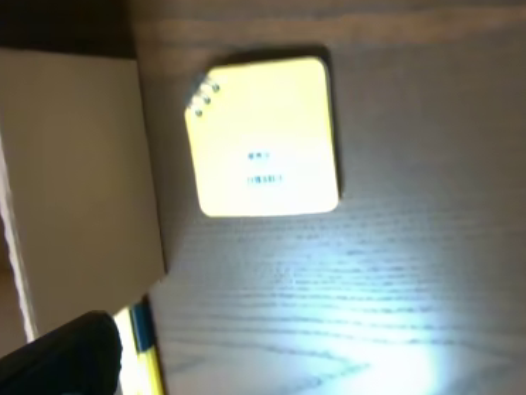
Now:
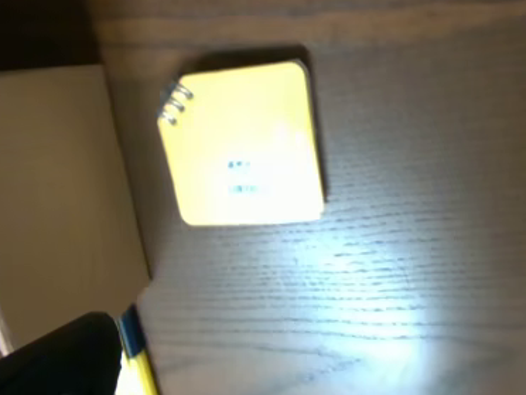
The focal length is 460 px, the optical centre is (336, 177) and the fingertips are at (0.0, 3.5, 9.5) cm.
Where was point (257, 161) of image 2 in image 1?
[276, 152]
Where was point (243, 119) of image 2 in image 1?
[265, 111]
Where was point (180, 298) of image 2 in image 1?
[193, 293]
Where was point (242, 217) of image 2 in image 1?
[259, 209]
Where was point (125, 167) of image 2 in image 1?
[150, 159]
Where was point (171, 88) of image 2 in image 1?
[200, 81]
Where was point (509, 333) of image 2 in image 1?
[518, 339]
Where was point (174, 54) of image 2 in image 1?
[204, 52]
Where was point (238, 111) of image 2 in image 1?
[260, 103]
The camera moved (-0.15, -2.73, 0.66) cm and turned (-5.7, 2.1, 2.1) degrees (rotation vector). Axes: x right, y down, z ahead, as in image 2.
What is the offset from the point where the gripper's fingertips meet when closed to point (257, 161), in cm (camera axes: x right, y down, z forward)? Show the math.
Match in image 1: (276, 152)
Lens distortion: small
Without the rotation = (276, 152) rotated by (5.7, -2.1, -2.1) degrees = (256, 108)
Shift in y = 108 - 161 = -53 px
Pixels from centre = 108 - 177 = -69 px
Depth = (focal length × move down - pixels from centre × move ahead) / shift = (460 × (-2.73) - (-69) × 0.66) / (-53) = (-1255.8 - (-45.54)) / (-53) = -1210.26 / (-53) = 22.8 cm
Right of the camera = (x - centre x) × depth / focal length = (257 - 336) × 22.8 / 460 = -3.9 cm
Down from the camera = (y - centre y) × depth / focal length = (161 - 177) × 22.8 / 460 = -0.8 cm
From the fingertips = (right, down, depth) - fingertips = (-3.9, -0.8, 22.8) - (0.0, 3.5, 9.5) = (-3.9, -4.3, 13.3) cm
Between the fingers? no
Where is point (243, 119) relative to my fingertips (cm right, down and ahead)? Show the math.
Match in image 1: (265, 111)
Lens distortion: small
Without the rotation = (265, 111) rotated by (5.7, -2.1, -2.1) degrees = (243, 66)
Shift in y = 66 - 119 = -53 px
Pixels from centre = 66 - 177 = -111 px
Depth = (focal length × move down - pixels from centre × move ahead) / shift = (460 × (-2.73) - (-111) × 0.66) / (-53) = (-1255.8 - (-73.26)) / (-53) = -1182.54 / (-53) = 22.3 cm
Right of the camera = (x - centre x) × depth / focal length = (243 - 336) × 22.3 / 460 = -4.5 cm
Down from the camera = (y - centre y) × depth / focal length = (119 - 177) × 22.3 / 460 = -2.8 cm
From the fingertips = (right, down, depth) - fingertips = (-4.5, -2.8, 22.3) - (0.0, 3.5, 9.5) = (-4.5, -6.3, 12.8) cm
Between the fingers? no
